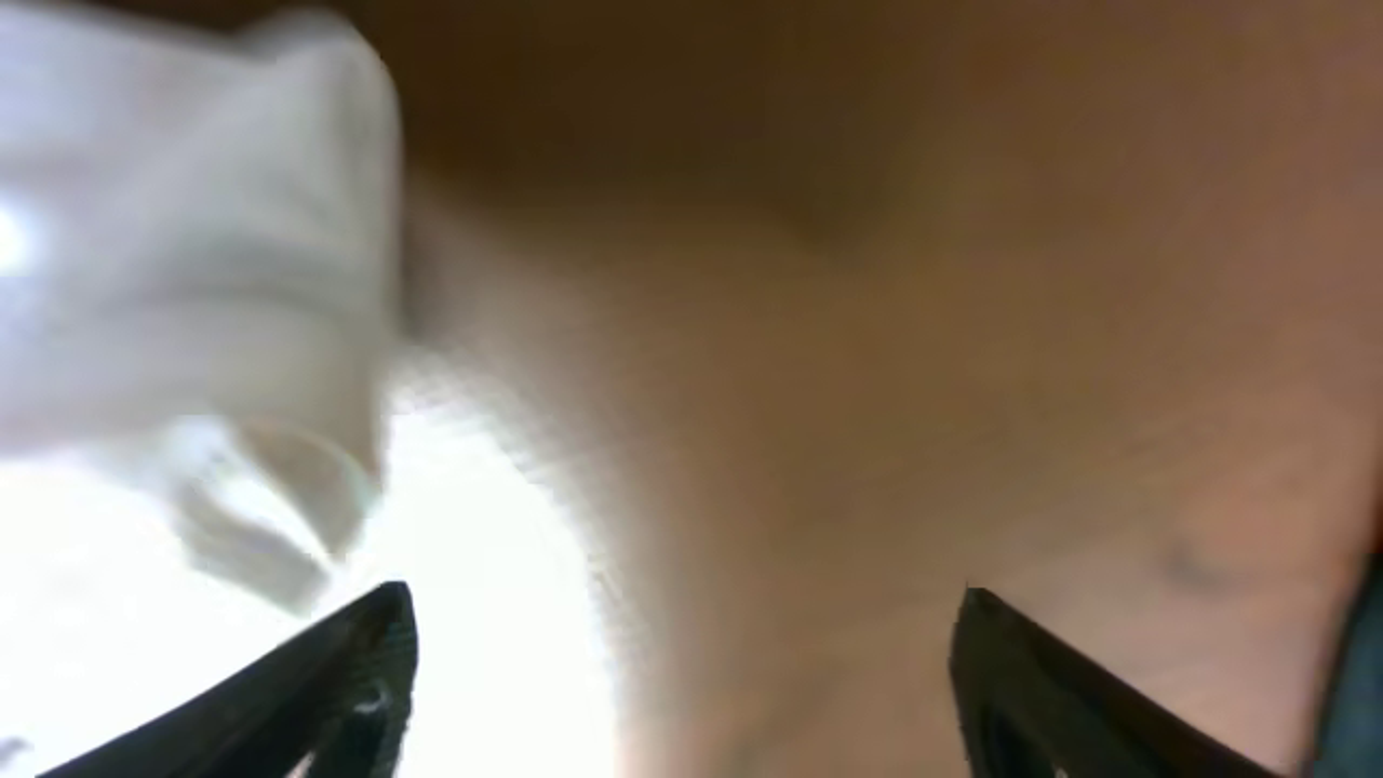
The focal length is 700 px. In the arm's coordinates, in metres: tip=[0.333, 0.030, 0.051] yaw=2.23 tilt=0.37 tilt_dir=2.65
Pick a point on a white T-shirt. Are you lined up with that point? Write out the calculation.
White T-shirt: pixel (176, 325)
Spot straight below the gripper: (588, 469)
Gap right in the picture ~ -0.072 m
Gap up in the picture ~ 0.037 m
Picture right, in the arm's axes = (cos(yaw), sin(yaw)) = (cos(2.23), sin(2.23)) = (-0.612, 0.790)
Picture up, in the arm's axes = (-sin(yaw), cos(yaw)) = (-0.790, -0.612)
Move = gap right * picture right + gap up * picture up = -0.072 * (-0.612, 0.790) + 0.037 * (-0.790, -0.612) = (0.015, -0.080) m
Target = tip + move = (0.333, 0.030) + (0.015, -0.080) = (0.348, -0.050) m
Length of the move = sqrt(0.015**2 + (-0.080)**2) = 0.081 m
Lined up (within 0.02 m)? 0.081 >= 0.02, so no
